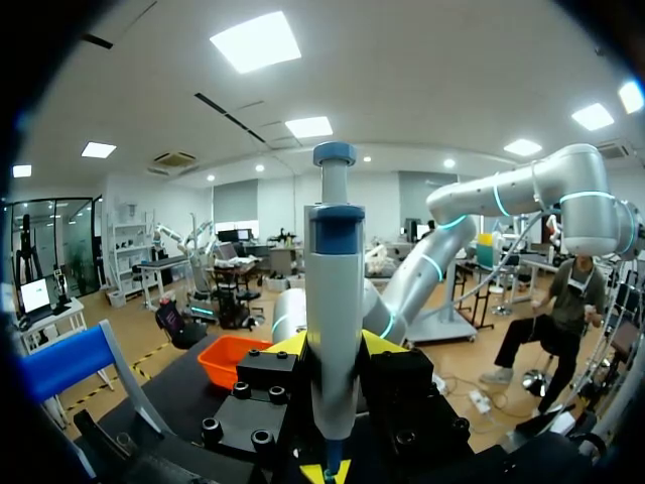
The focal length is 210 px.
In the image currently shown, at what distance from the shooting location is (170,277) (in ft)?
13.314

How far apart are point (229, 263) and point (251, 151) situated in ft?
8.183

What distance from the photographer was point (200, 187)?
5.033 meters

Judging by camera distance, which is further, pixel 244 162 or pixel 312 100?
pixel 244 162

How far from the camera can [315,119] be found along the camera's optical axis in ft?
8.003

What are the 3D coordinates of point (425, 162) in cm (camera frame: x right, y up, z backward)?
(205.3, 198.0, -413.5)

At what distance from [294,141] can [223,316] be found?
2.962 m

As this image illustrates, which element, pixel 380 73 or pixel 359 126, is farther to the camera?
pixel 359 126

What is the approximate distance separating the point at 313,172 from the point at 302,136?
6.961ft

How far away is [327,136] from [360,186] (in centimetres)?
203.9

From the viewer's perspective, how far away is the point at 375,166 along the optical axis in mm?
4689

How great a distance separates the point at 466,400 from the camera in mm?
1006

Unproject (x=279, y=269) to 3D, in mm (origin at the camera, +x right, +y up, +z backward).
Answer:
(-1008, -330, -3968)

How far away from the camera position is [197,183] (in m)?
4.584

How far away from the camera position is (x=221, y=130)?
242.4 cm

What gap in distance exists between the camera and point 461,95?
62.09 inches

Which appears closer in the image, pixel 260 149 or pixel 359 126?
pixel 359 126

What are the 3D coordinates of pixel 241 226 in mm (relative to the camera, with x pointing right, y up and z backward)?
(-2494, 707, -5444)

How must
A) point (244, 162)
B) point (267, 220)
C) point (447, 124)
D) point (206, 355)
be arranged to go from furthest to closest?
1. point (267, 220)
2. point (244, 162)
3. point (447, 124)
4. point (206, 355)

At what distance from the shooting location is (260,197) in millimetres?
5336

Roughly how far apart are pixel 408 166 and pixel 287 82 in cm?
374.4

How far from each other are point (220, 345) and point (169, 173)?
16.098 ft

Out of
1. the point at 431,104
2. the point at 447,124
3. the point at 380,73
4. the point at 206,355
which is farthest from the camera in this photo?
the point at 447,124
